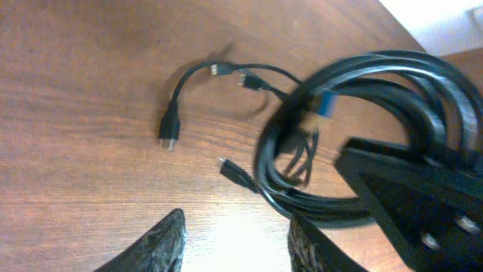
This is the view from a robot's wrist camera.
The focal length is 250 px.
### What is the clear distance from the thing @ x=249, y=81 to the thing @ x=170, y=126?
9.8 cm.

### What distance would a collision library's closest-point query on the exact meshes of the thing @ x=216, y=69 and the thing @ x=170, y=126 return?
6.3 cm.

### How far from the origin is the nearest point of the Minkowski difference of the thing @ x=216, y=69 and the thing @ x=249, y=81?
1.7 cm.

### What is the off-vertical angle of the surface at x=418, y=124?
12°.

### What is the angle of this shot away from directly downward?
37°.

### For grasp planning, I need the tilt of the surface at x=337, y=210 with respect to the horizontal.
37°.

